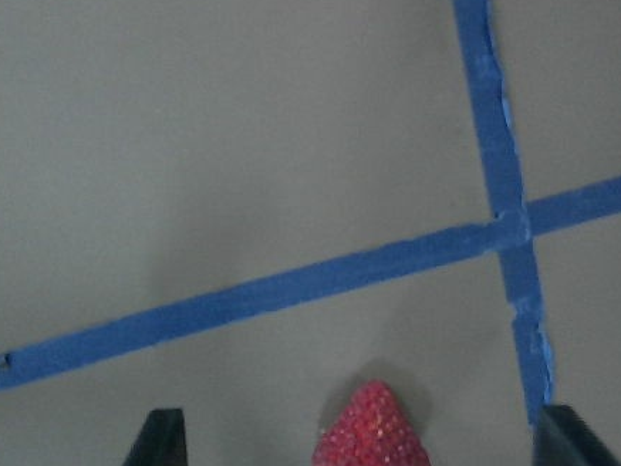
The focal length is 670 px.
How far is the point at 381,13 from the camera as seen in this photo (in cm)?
16.5

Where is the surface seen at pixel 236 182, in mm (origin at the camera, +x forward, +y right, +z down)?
(169, -19, -13)

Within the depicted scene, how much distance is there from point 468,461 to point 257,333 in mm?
74

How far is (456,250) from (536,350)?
3.9cm

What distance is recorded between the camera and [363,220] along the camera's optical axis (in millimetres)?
174

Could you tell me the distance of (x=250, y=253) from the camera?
0.173 meters

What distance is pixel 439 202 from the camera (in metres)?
0.175

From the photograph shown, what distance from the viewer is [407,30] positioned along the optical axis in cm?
16.6

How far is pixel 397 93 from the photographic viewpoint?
0.554 ft

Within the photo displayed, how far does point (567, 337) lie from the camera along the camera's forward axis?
187mm

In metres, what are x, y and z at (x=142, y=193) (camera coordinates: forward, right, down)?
(0.168, -0.042, -0.010)

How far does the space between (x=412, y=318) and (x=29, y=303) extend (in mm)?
101

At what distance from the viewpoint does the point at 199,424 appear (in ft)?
0.595

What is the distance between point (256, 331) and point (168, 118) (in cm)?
6.0

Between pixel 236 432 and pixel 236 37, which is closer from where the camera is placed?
pixel 236 37

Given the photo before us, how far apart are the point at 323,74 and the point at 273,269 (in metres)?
0.051

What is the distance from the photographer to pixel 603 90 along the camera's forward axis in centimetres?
17.4

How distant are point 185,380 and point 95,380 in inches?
0.93

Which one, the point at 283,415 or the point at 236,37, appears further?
the point at 283,415

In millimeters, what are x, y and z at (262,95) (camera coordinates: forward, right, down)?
(166, -12, -34)
